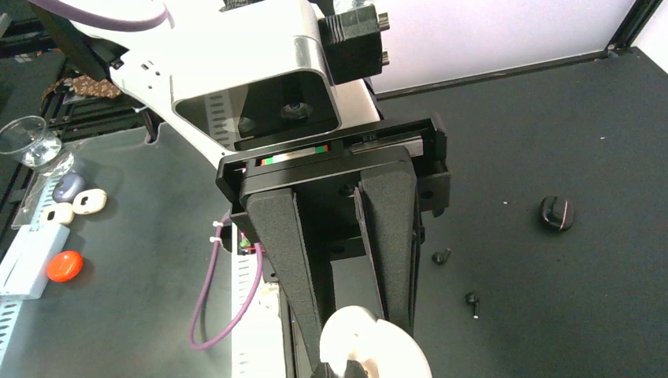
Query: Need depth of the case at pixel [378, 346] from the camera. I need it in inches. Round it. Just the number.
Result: 4
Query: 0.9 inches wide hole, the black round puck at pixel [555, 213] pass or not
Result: No.
